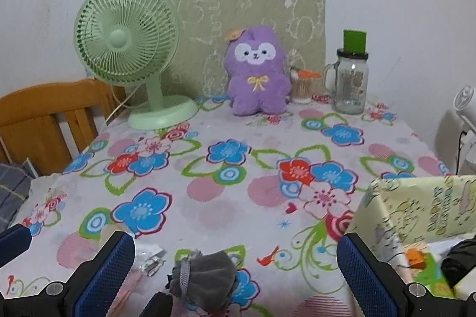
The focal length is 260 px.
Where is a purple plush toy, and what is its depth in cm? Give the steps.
Position in the image: (257, 72)
Edges: (227, 75), (286, 67)
Apparent size = √((286 − 227)² + (75 − 67)²) = 60 px
True size ≈ 13.3 cm
Depth = focal length × true size / apparent size = 260 × 13.3 / 60 = 57.6 cm
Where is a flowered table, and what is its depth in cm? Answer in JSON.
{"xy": [237, 194], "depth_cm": 34.1}
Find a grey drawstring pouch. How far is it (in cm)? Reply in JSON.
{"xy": [206, 279], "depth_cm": 20.0}
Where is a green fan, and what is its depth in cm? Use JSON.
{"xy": [126, 44], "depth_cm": 39.9}
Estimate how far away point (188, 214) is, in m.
0.316
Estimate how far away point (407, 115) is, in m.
0.662
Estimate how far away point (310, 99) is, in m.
0.601
